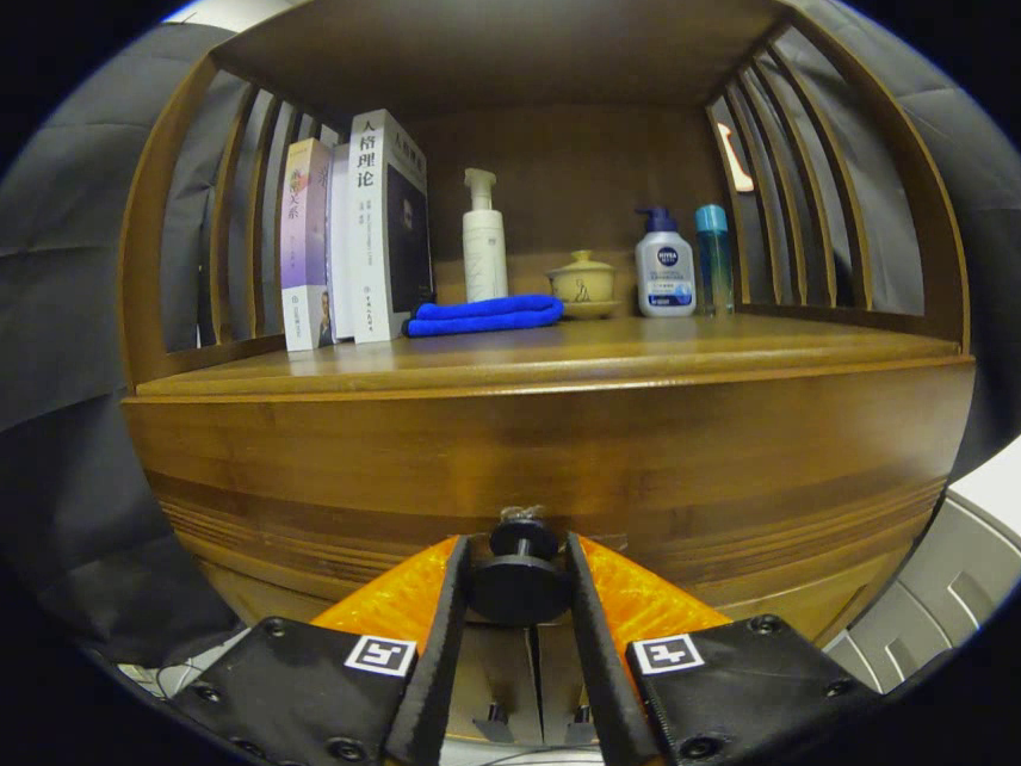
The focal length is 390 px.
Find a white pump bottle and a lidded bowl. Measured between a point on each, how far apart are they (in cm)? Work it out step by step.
White pump bottle: at (484, 239), depth ≈ 36.8 cm
Lidded bowl: at (583, 284), depth ≈ 38.2 cm
Difference across the image ≈ 11.3 cm
Depth difference = 38.2 - 36.8 = 1.4 cm
Straight-line distance = sqrt(difference across the image^2 + depth difference^2) = sqrt(11.3^2 + 1.4^2) = 11.4 cm
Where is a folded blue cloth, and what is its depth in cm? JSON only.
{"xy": [484, 314], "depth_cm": 33.0}
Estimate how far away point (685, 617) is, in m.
0.08
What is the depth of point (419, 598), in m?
0.10
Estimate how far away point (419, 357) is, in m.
0.19
